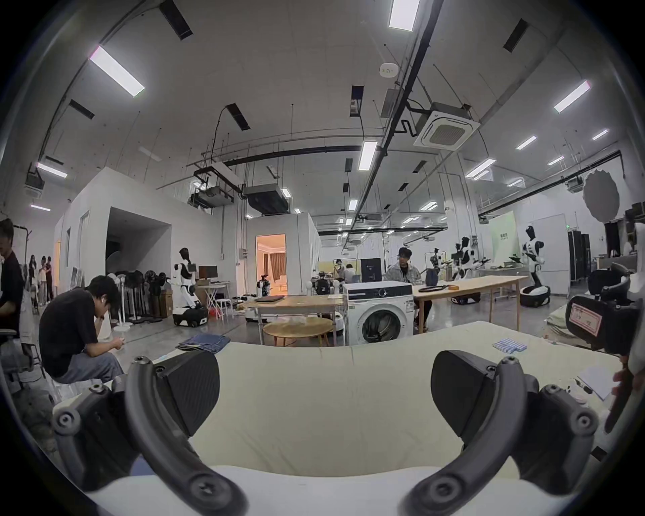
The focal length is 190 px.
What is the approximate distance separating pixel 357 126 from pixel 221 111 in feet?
12.98

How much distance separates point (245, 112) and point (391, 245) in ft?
26.48

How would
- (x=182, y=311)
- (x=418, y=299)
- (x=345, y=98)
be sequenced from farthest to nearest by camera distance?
(x=345, y=98) > (x=182, y=311) > (x=418, y=299)

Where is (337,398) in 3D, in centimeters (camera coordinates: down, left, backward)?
(48.3, -5.0, -54.7)

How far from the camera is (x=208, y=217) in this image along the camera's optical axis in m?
5.46

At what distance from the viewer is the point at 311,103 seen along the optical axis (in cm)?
396.0

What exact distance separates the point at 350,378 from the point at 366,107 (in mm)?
5887

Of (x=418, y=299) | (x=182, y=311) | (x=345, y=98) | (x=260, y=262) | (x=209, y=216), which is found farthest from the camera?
(x=260, y=262)

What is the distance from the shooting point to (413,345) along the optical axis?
2.981ft

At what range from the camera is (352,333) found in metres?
1.55

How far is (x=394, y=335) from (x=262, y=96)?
5.55m

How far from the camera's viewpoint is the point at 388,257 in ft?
28.97

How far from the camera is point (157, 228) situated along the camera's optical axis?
3.87 meters

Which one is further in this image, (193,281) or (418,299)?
(193,281)

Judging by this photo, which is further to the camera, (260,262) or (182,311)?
(260,262)

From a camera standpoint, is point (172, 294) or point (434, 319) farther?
point (172, 294)

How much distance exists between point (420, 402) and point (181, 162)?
8.58m

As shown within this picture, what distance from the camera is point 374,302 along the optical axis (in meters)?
1.54

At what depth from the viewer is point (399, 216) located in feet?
29.67

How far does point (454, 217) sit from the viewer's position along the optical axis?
226.44 inches

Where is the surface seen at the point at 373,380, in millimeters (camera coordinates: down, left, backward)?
(482, -199, -642)

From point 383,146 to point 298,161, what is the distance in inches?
164.54

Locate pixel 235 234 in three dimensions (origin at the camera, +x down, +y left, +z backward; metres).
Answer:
(-0.801, 2.924, -5.957)
